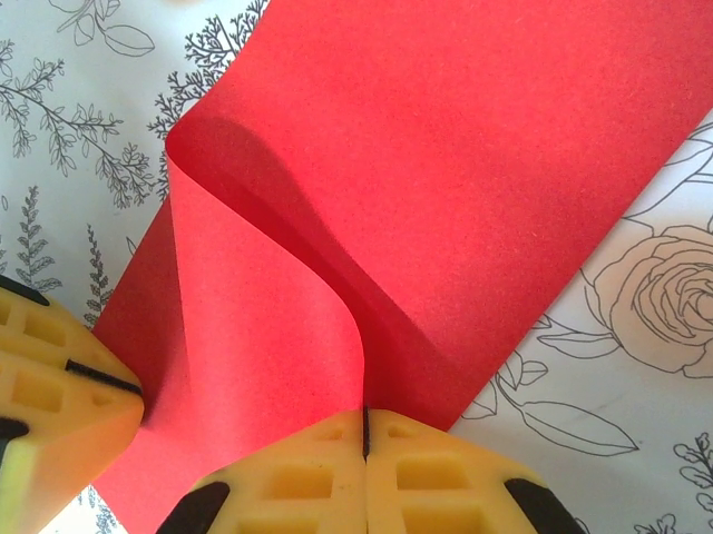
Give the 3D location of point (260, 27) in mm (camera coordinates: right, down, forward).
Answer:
(-24, -59, 106)

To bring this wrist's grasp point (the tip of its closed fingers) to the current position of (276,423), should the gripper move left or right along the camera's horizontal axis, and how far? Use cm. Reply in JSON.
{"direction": "left", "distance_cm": 2.0}

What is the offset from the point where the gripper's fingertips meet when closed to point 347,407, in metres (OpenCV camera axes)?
(-0.004, -0.005, 0.002)

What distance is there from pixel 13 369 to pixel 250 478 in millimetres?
63

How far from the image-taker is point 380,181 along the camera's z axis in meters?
0.095

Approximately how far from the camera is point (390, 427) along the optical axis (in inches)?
3.19

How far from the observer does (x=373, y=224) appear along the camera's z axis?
0.314ft

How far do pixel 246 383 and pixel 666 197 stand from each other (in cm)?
9.4

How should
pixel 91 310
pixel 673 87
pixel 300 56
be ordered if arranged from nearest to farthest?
pixel 673 87 < pixel 300 56 < pixel 91 310

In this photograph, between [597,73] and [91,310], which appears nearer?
[597,73]

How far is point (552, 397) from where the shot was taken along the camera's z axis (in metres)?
0.085

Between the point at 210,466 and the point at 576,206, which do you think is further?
the point at 210,466

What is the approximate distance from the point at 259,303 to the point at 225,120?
0.047 metres

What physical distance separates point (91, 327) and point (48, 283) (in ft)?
0.077

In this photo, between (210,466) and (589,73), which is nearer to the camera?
(589,73)

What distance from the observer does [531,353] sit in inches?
3.39

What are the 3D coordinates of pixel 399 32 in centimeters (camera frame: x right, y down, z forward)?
(0.8, -5.0, 9.3)

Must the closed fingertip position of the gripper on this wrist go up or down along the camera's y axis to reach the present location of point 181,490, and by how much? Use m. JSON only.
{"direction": "down", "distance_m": 0.025}

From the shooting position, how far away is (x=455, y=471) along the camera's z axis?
6.9cm

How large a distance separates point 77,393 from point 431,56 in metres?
0.109

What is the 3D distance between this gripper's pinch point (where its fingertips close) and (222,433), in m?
0.037

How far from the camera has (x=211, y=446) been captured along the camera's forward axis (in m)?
0.108

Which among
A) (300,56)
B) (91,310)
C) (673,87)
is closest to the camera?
(673,87)

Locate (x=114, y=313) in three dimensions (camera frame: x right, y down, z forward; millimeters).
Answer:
(-71, 14, 125)

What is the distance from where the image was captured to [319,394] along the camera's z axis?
9.7 cm

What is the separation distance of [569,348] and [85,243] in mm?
134

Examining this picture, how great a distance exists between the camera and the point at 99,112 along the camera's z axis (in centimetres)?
12.9
